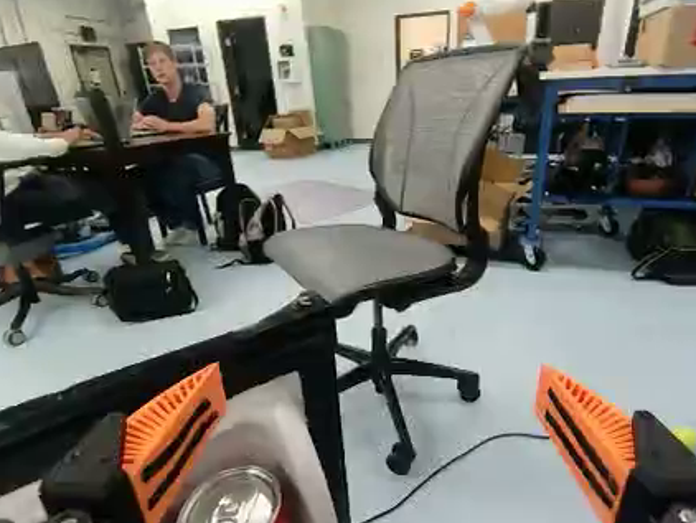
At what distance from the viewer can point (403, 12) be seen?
6629 mm

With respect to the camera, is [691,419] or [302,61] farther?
[302,61]

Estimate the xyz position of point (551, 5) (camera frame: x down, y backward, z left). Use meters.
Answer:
(-3.584, -5.483, -2.866)

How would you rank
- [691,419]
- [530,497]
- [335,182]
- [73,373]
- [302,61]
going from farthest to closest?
[302,61] > [335,182] > [73,373] > [691,419] > [530,497]

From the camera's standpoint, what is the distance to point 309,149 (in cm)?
678.8

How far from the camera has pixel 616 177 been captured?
2065 millimetres

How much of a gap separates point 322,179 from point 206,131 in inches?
98.68

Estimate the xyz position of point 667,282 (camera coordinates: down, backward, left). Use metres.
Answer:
(0.111, -1.929, -1.687)

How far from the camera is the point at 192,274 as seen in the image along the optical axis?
2439 mm

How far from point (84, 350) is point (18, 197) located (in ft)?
2.328

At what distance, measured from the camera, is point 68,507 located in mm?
104

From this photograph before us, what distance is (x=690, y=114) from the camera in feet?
5.504

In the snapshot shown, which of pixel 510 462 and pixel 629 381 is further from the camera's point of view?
pixel 629 381

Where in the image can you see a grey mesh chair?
[439,147]

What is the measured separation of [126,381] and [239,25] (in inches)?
307.44

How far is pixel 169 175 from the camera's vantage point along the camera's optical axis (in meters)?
2.544

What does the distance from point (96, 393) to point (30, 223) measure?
213.2 cm

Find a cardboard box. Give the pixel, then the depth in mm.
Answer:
[695, 35], 1527 mm

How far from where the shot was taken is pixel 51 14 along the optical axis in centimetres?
649.5
